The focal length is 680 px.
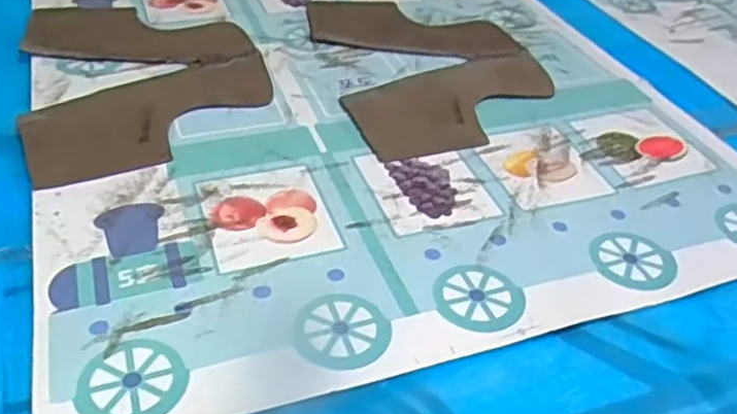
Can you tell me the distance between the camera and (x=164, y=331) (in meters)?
0.28

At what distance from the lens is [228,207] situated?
1.107 feet

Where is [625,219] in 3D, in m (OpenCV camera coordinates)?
(0.133, 0.007, 0.353)

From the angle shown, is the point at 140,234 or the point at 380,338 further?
the point at 140,234

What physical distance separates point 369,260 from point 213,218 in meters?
0.08

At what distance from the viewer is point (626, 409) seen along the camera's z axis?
27.3cm

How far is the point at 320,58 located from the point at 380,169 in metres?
0.13

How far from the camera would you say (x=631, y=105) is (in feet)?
1.43

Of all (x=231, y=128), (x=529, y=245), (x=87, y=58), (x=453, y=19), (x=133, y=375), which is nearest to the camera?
(x=133, y=375)

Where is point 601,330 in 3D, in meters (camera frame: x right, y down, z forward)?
(0.103, 0.054, 0.302)

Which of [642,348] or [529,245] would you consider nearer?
[642,348]

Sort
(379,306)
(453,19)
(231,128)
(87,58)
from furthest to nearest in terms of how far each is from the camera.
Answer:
(453,19), (87,58), (231,128), (379,306)

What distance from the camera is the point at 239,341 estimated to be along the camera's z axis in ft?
0.90

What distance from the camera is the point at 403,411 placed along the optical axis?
26.2 cm

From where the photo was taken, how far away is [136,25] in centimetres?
47.7

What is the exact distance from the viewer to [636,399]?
10.87 inches

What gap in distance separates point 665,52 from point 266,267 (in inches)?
13.86

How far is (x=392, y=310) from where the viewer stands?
0.29 metres

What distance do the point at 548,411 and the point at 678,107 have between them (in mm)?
256

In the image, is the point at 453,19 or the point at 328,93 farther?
the point at 453,19

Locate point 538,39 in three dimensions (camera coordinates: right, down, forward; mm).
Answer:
(125, -123, 501)

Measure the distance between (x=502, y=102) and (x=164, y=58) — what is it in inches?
8.58

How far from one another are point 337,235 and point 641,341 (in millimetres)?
145
